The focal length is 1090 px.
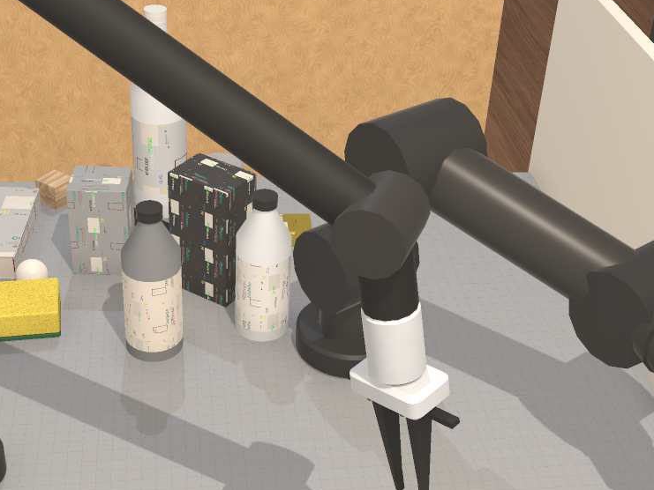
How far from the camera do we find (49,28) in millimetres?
1836

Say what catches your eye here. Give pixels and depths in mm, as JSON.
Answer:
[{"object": "block", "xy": [53, 189], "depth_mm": 1549}, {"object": "box", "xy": [100, 217], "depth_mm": 1392}, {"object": "ball", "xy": [31, 270], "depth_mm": 1381}]

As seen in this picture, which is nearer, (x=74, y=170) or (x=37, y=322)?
(x=37, y=322)

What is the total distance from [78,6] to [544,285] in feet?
2.88

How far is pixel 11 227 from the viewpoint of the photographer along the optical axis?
4.789 feet

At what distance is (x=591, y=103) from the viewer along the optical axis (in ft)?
4.84

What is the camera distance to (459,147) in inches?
43.18

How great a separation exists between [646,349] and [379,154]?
0.32 metres

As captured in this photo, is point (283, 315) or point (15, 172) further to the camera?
point (15, 172)

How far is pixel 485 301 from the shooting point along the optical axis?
1.44 meters

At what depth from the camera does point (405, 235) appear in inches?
29.64

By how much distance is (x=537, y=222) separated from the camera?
1.07 metres

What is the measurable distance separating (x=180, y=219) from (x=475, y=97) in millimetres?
830

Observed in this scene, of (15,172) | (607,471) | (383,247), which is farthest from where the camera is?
(15,172)

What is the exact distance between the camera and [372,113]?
6.577ft

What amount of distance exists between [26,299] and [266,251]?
0.30 metres

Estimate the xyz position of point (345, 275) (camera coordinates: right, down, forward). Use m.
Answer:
(0.020, 0.034, 1.202)

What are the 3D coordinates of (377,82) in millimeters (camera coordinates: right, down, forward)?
(91, -295, 1971)
